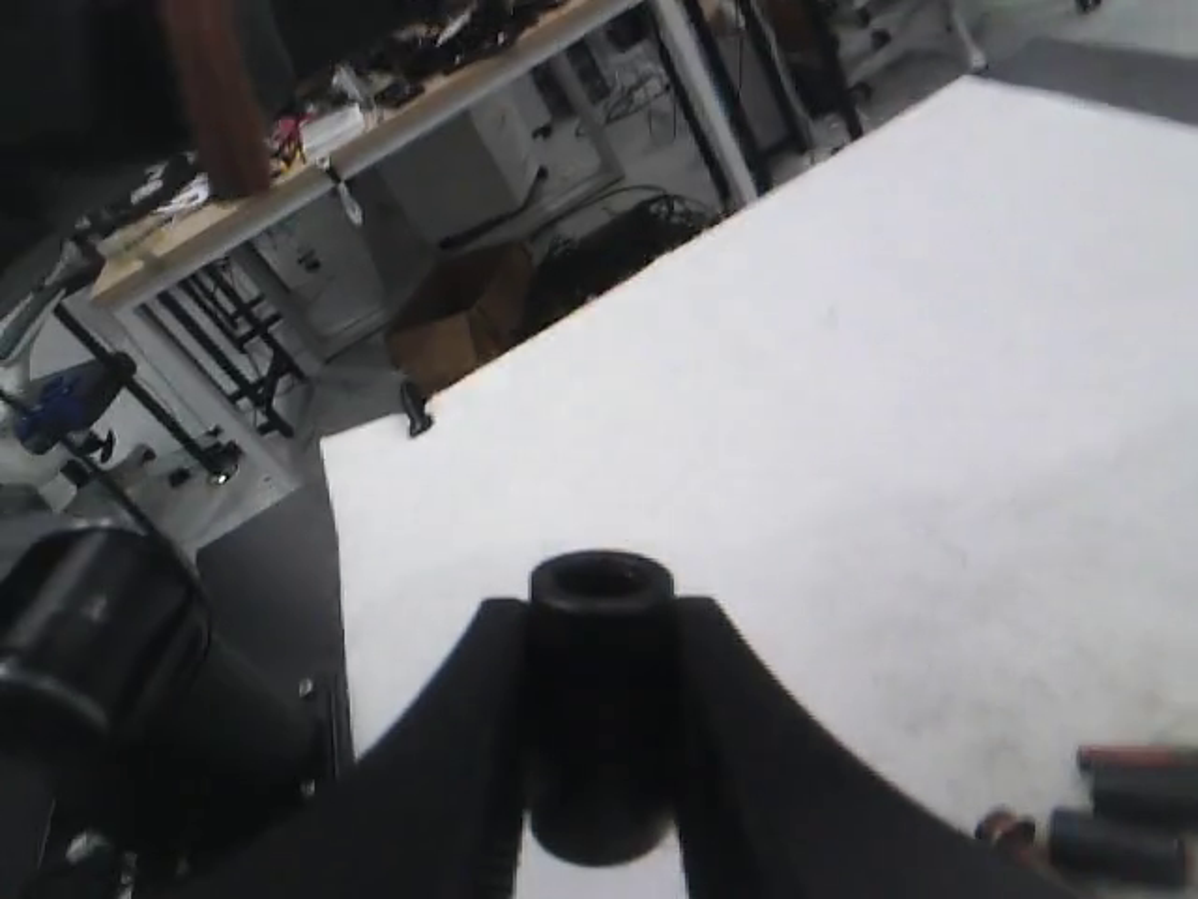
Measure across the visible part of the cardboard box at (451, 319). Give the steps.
Actual span ≈ 40.4 cm
Edges: (391, 356), (533, 272)
Apparent span = √((533 − 391)² + (356 − 272)²) = 165 px
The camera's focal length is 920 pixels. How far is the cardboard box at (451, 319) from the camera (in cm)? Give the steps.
Depth = focal length × actual span ÷ apparent span = 920 × 40.4 ÷ 165 = 225.3 cm
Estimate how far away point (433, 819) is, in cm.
6.9
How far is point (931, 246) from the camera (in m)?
0.585
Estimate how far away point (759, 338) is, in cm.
59.4
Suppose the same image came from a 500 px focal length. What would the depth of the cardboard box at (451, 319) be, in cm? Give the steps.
Depth = focal length × actual span ÷ apparent span = 500 × 40.4 ÷ 165 = 122.4 cm
